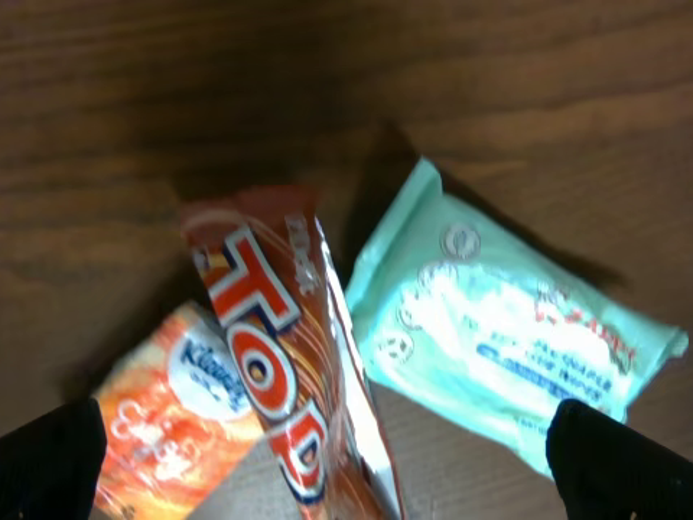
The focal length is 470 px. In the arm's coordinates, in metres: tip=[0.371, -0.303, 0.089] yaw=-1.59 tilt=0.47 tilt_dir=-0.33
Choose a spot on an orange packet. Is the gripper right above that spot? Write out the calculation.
Orange packet: pixel (182, 428)
Spot straight below the gripper: (294, 367)
Offset right in the image ≈ -0.036 m
Offset up in the image ≈ -0.024 m
Image right, in the arm's axes = (cos(yaw), sin(yaw)) = (cos(-1.59), sin(-1.59)) = (-0.019, -1.000)
Image up, in the arm's axes = (-sin(yaw), cos(yaw)) = (1.000, -0.019)
Move = offset right × image right + offset up × image up = -0.036 × (-0.019, -1.000) + (-0.024) × (1.000, -0.019) = (-0.023, 0.036) m
Target = tip + move = (0.371, -0.303) + (-0.023, 0.036) = (0.348, -0.267) m
Length of the move = √((-0.023)² + 0.036²) = 0.043 m
Lined up (within 0.02 m)? 0.043 ≥ 0.02, so no
